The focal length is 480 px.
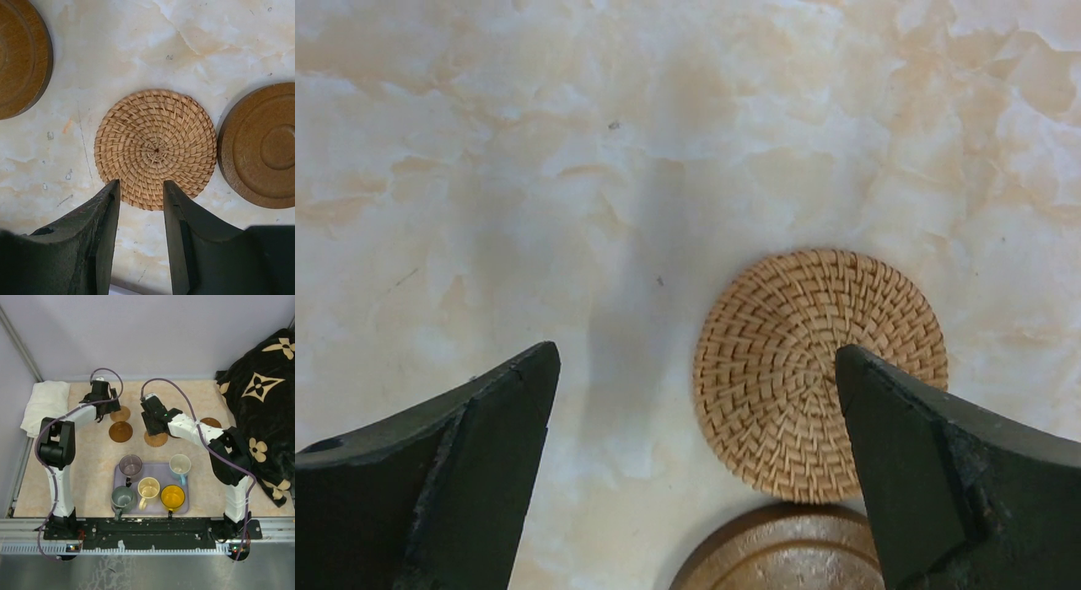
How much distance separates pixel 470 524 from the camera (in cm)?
9.4

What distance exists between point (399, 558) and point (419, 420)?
2.3 centimetres

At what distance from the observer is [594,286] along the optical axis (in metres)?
0.17

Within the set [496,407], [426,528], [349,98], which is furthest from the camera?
[349,98]

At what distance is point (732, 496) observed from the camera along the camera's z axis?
0.18 meters

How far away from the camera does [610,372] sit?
0.582 ft

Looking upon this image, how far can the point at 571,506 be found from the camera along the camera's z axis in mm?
179

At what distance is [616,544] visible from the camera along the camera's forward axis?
181mm

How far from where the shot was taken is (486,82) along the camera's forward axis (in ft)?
0.55

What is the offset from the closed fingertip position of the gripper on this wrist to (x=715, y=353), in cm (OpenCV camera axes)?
(0.7, 0.2, 2.8)

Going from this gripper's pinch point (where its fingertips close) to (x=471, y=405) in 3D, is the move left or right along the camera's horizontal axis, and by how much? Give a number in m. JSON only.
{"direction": "left", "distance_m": 0.046}

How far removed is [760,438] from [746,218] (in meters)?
0.08

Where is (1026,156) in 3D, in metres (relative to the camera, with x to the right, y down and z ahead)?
(0.131, -0.055, 0.187)

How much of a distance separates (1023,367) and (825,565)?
0.369 feet

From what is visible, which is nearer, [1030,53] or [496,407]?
[496,407]

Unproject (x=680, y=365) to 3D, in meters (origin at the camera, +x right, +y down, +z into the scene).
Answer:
(-0.005, 0.026, 0.180)

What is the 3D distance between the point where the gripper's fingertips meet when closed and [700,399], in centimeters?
3.5

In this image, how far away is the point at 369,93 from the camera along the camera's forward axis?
164 mm

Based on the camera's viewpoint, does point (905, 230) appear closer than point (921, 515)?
No

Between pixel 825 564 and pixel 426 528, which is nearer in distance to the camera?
pixel 426 528

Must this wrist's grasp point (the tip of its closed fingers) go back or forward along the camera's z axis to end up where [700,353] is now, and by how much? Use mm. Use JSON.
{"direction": "forward", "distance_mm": 28}

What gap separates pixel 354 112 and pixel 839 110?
0.566ft

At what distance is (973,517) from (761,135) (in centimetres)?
14.0

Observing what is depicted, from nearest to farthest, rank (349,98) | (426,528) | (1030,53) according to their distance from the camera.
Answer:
(426,528), (349,98), (1030,53)

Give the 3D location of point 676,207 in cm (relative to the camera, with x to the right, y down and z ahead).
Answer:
(-0.7, -3.2, 17.6)

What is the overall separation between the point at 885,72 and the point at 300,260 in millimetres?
221

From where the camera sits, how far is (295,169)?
0.16 metres
